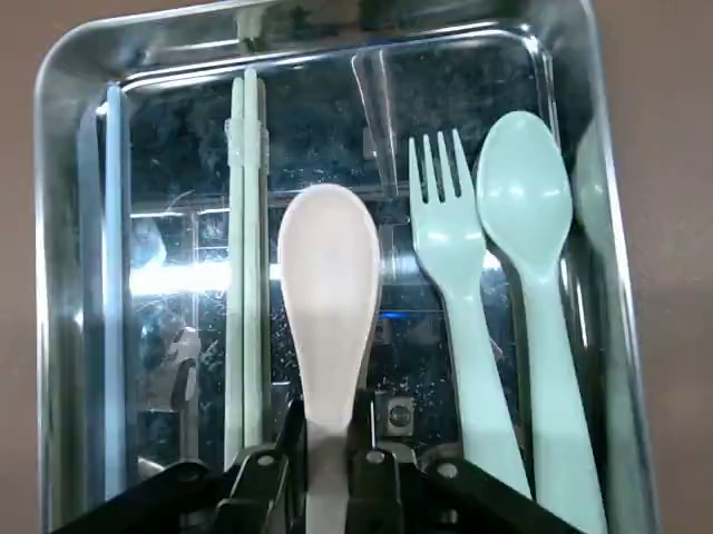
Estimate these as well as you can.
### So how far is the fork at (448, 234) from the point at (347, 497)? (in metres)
0.092

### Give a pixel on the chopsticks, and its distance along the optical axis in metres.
(243, 279), 0.167m

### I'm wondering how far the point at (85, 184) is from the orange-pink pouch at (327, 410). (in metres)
no orange-pink pouch in view

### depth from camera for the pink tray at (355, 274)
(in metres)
not in this picture

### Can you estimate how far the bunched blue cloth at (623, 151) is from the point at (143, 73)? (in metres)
not in the image

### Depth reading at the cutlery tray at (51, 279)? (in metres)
0.159

